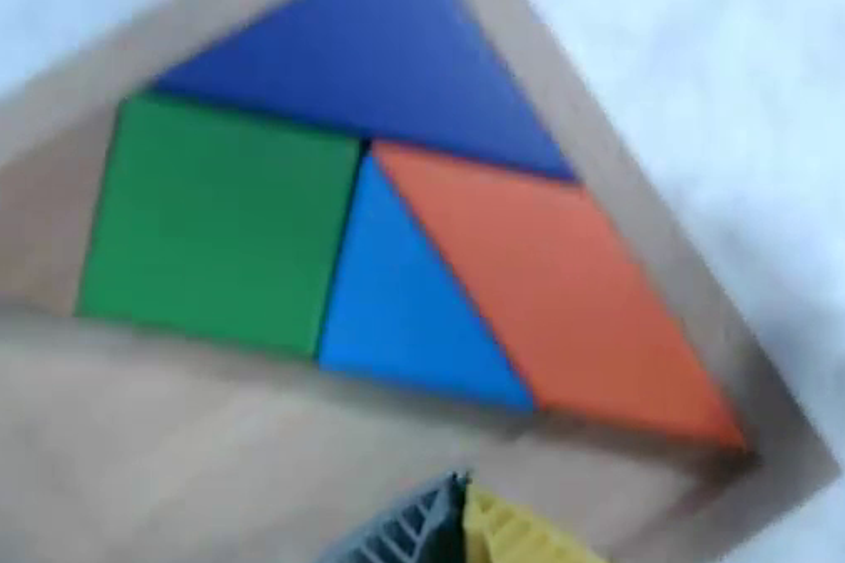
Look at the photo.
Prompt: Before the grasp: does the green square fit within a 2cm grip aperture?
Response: no

